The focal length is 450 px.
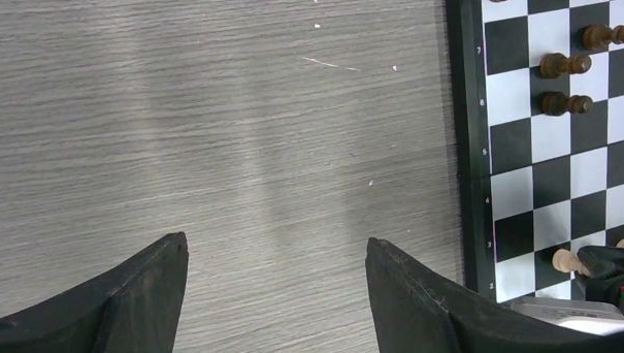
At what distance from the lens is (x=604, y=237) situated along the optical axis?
342 mm

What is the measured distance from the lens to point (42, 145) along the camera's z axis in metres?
0.225

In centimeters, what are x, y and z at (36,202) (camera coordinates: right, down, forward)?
(-14.8, 1.4, 22.9)

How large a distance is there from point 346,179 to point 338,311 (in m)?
0.091

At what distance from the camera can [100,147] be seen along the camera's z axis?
23.5 cm

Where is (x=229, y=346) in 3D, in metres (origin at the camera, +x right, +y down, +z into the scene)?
(-0.053, 0.109, 0.280)

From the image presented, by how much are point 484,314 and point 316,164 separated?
0.198 m

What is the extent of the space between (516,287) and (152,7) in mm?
300

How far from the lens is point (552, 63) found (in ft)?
0.950

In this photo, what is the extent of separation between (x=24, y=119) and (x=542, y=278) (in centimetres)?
35.0

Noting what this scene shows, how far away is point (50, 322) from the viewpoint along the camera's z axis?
0.072 meters

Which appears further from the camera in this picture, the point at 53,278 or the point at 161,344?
the point at 53,278

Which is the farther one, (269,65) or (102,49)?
(269,65)

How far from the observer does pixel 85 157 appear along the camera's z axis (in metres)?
0.233

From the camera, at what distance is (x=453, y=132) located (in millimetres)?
303

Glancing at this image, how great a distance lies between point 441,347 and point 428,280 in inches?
0.93

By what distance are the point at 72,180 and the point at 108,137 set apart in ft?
0.099

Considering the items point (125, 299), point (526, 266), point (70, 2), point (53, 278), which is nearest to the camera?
point (125, 299)

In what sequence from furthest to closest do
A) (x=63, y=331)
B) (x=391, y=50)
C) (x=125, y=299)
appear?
1. (x=391, y=50)
2. (x=125, y=299)
3. (x=63, y=331)

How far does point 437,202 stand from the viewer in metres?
0.310

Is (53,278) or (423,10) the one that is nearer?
(53,278)

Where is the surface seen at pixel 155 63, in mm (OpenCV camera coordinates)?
(-85, -61, 236)

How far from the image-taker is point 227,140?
256mm
